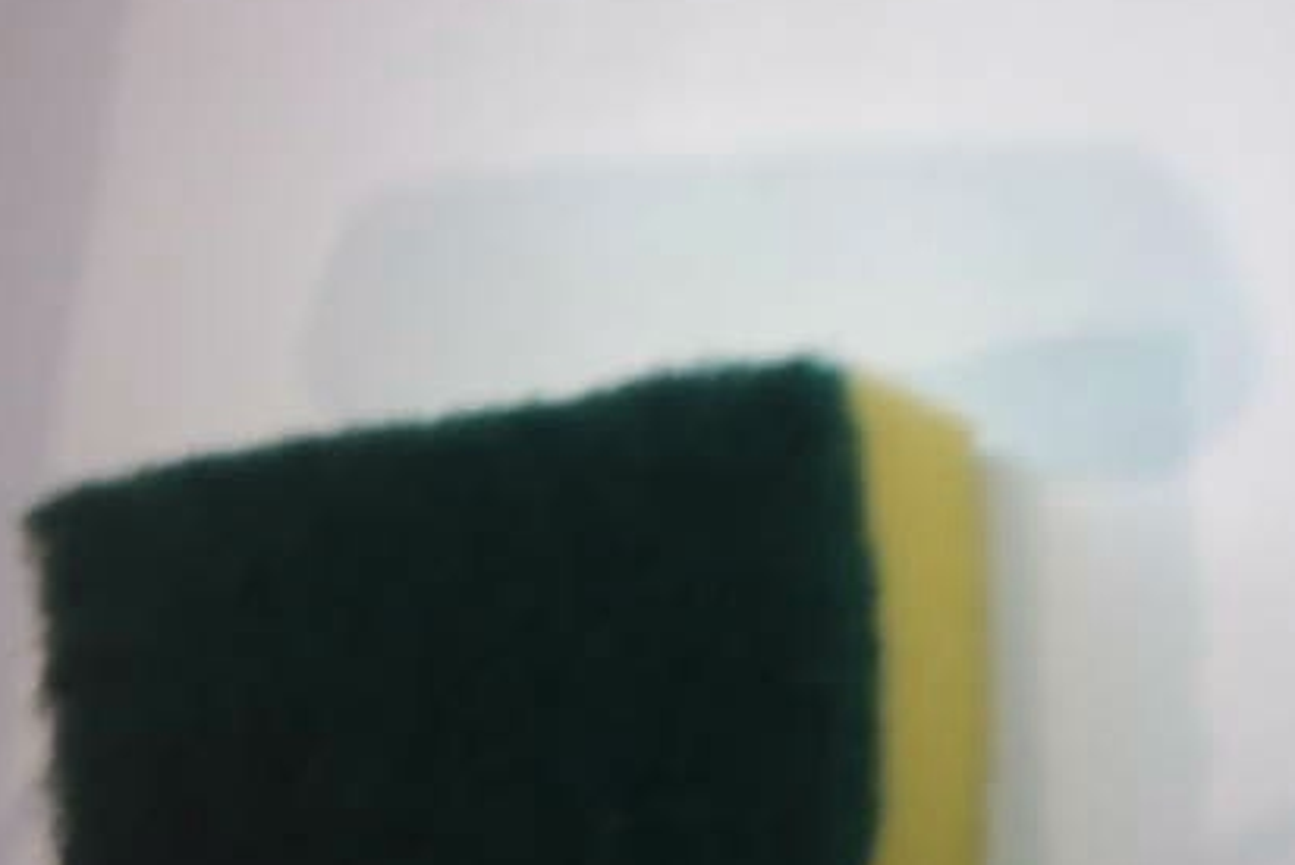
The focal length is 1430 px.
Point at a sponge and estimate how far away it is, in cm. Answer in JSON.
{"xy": [517, 765], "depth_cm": 9.4}
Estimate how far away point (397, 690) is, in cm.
9.8
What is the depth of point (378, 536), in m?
0.102
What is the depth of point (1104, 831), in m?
0.109
